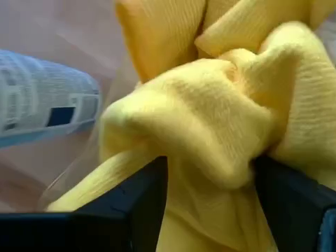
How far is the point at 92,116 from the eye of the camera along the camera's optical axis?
21.3cm

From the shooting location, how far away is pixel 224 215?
0.10 meters

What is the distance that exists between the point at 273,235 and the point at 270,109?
0.05 m

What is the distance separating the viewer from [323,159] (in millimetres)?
80

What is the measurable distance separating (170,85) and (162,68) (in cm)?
2.7

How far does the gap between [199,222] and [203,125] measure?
0.169 ft

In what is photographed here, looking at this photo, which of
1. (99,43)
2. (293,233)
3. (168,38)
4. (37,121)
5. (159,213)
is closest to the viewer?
(293,233)

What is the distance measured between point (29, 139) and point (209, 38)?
0.418 ft

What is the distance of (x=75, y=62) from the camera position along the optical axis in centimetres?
22.0

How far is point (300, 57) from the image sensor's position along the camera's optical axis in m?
0.08

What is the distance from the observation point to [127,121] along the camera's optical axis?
9.6cm

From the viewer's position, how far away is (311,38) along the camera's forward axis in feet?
0.28

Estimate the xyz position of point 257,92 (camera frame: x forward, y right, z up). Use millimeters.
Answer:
(92, 37, 14)

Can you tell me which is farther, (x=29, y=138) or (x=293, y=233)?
(x=29, y=138)

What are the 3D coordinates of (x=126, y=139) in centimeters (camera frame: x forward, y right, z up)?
(10.6, -1.8, -0.6)

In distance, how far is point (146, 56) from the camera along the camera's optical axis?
11.4cm

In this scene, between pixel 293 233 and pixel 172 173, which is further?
pixel 172 173

